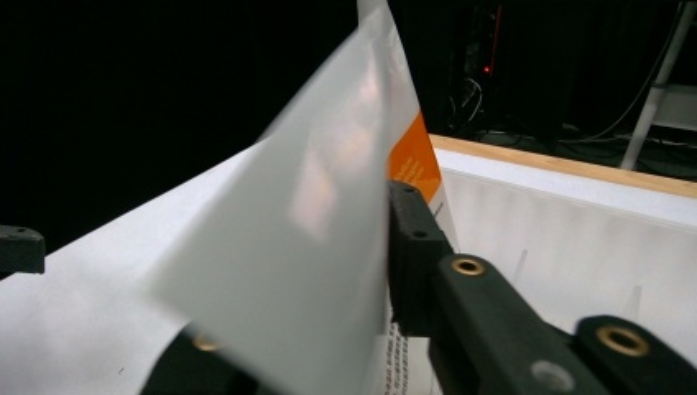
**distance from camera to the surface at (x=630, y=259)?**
15.7 centimeters

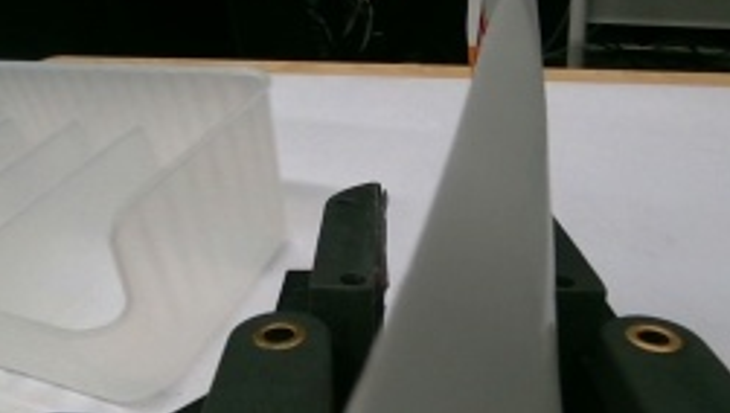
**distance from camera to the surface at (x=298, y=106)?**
48.0 centimeters

